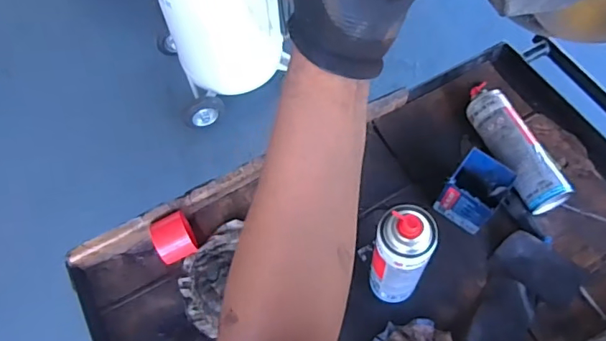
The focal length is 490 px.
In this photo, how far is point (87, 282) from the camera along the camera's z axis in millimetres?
713

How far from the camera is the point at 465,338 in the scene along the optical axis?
64.0 centimetres

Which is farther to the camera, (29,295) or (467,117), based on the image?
(29,295)

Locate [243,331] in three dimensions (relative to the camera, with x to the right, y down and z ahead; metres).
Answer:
(-0.039, 0.107, 0.324)

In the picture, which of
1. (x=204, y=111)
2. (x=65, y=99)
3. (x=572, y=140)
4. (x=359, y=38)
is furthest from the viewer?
(x=65, y=99)

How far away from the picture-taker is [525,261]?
2.247 feet

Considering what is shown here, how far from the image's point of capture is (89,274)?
2.344 ft

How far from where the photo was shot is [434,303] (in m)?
0.69

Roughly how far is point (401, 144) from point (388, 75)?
1.14 m

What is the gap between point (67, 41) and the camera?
2126 mm

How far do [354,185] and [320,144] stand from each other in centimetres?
5.0

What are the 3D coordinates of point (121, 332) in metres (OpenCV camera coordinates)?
(-0.257, 0.228, 0.688)

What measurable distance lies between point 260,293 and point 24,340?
166.6 cm

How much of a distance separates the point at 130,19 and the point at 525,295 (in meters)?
2.04

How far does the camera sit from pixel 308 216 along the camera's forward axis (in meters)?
0.32

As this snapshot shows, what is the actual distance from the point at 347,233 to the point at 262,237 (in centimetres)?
6.4

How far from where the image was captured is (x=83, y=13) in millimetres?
2151

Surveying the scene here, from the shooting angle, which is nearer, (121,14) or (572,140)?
(572,140)

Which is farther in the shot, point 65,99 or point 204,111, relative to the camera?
point 65,99

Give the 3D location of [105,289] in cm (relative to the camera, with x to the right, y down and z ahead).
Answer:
(-29.2, 17.6, 71.9)

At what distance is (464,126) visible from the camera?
2.603 ft

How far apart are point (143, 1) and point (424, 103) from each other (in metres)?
1.74

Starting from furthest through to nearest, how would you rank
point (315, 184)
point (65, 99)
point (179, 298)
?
point (65, 99) > point (179, 298) > point (315, 184)
